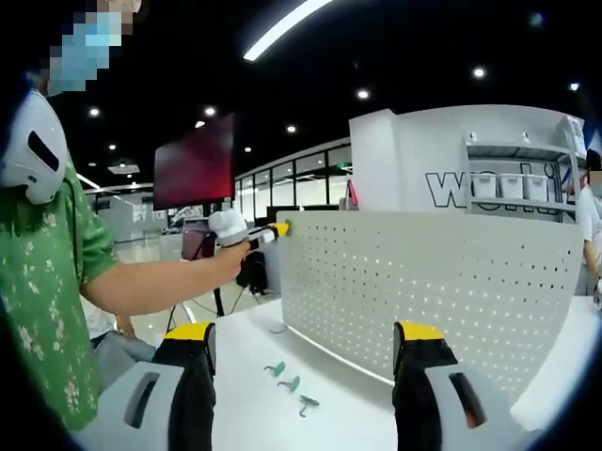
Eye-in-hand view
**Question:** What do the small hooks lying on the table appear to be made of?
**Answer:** The small hooks appear to be made of green plastic.

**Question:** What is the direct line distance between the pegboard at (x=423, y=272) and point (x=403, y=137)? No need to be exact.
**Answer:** roughly 2.8 m

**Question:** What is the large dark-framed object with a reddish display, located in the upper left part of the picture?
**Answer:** It is a flat screen, such as a television or monitor.

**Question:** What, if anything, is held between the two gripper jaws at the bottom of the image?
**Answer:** Nothing.

